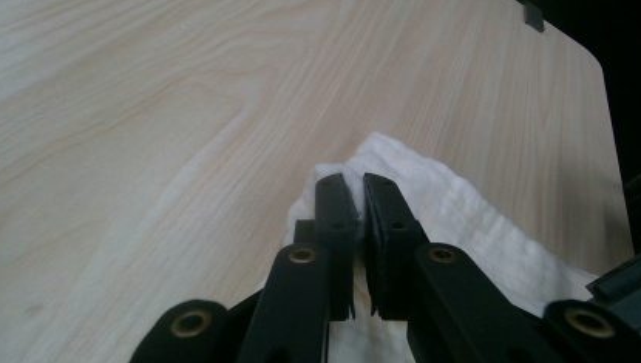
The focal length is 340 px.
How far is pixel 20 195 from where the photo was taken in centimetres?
10.2

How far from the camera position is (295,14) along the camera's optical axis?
0.644ft

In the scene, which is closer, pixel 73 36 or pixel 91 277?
pixel 91 277

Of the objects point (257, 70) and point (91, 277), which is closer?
point (91, 277)

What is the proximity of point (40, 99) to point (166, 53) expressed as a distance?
5.1 centimetres

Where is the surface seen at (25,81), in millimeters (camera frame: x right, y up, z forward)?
(-106, 36, 120)

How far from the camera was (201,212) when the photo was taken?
11.9 cm

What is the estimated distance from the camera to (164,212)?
115 millimetres

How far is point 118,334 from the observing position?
9.4 centimetres

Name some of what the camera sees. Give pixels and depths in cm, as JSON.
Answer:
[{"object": "cloth", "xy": [456, 204], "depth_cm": 15.0}]

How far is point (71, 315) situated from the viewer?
0.304 feet

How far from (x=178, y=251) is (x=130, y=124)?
0.053 meters

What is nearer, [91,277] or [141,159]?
[91,277]

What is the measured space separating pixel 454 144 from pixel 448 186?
4.6 centimetres

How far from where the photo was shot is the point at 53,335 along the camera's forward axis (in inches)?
3.51

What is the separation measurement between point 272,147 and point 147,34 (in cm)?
7.7

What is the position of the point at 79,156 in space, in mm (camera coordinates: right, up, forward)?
(-82, 8, 114)

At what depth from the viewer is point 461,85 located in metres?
0.223
